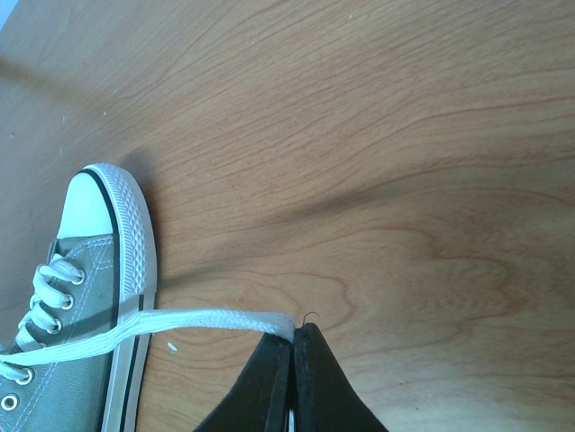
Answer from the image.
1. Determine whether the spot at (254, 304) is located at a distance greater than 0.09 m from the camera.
Yep.
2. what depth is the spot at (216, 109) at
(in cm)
Approx. 22.7 cm.
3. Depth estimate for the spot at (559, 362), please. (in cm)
Approx. 10.7 cm.
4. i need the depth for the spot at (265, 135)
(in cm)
Approx. 19.7 cm.
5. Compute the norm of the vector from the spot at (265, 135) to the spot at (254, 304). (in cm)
Approx. 9.2 cm.
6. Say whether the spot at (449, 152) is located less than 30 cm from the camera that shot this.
Yep.
